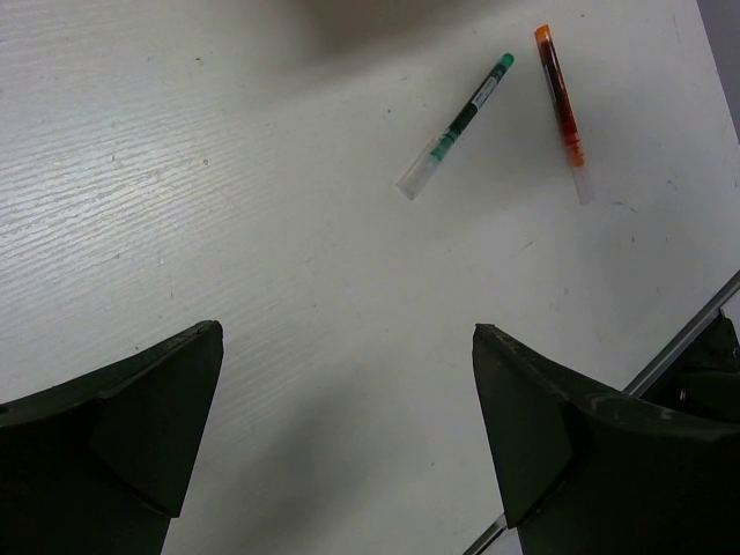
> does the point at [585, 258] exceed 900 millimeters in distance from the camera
no
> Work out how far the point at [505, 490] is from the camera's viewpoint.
about 115 millimeters
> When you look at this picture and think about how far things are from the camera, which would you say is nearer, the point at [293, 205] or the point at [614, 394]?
the point at [614, 394]
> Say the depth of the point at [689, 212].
about 441 millimeters
